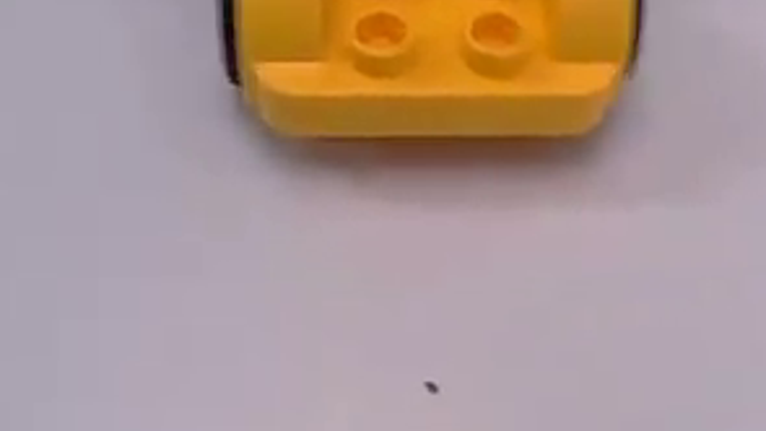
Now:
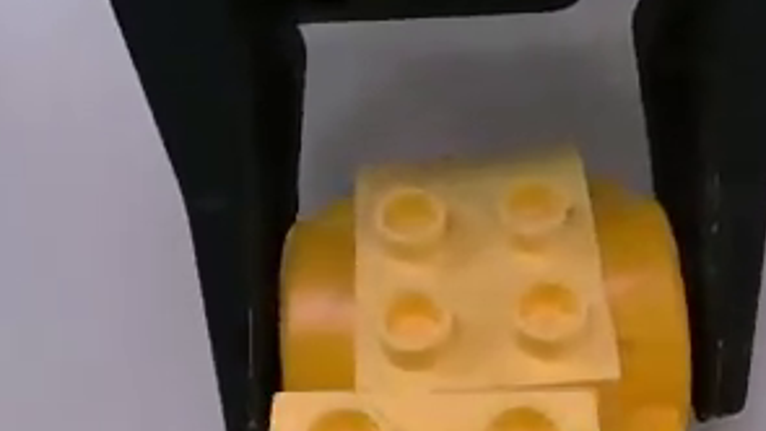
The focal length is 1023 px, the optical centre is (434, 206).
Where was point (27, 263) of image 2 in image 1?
out of view
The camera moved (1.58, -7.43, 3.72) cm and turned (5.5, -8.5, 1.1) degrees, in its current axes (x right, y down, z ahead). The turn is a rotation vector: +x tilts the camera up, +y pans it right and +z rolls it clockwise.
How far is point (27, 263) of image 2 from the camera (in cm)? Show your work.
In image 1: out of view, so can't triangulate
Estimated depth ≈ 18.8 cm
